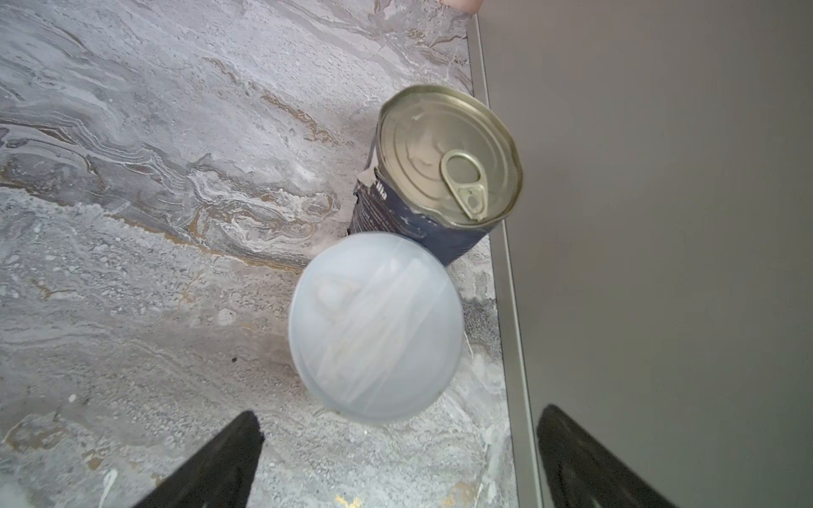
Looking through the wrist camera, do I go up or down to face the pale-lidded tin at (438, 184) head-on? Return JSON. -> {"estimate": "up"}
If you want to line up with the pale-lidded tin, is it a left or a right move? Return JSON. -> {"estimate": "right"}
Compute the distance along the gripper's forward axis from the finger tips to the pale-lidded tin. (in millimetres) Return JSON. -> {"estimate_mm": 65}
